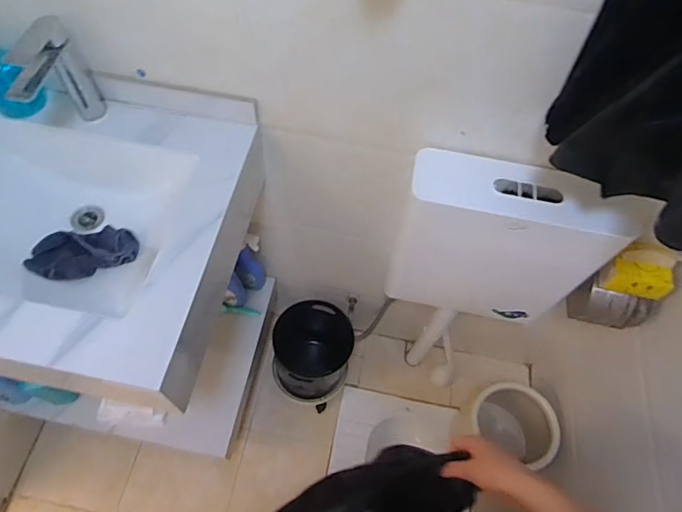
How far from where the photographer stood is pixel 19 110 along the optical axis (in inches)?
33.86

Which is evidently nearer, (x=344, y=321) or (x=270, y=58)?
(x=270, y=58)

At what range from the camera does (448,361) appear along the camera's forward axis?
1534 mm

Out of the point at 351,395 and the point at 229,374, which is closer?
the point at 229,374

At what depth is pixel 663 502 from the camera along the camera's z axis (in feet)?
3.02

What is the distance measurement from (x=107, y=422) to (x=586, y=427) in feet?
3.97

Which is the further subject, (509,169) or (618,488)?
(618,488)

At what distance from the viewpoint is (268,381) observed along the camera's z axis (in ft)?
4.89

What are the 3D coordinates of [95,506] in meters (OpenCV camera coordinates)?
(-0.698, 0.715, 1.320)

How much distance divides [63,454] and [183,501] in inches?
14.57

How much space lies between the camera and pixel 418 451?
76.3 centimetres

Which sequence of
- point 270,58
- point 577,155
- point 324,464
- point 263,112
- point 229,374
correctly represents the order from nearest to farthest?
point 577,155 → point 270,58 → point 263,112 → point 229,374 → point 324,464

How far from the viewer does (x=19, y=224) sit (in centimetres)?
91.7

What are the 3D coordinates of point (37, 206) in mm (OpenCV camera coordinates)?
(-601, -98, 929)

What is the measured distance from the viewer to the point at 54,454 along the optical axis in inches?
52.82

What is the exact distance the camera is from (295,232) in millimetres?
1250

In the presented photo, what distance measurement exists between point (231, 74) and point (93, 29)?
23.1cm

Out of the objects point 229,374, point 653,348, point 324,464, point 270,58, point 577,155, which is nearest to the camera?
point 577,155

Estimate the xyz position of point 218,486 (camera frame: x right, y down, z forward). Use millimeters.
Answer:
(-362, 682, 1382)

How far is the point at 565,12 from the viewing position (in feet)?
2.00

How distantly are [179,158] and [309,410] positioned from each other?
92.3 cm

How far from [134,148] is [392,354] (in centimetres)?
103.6

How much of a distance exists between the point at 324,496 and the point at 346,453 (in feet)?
2.14
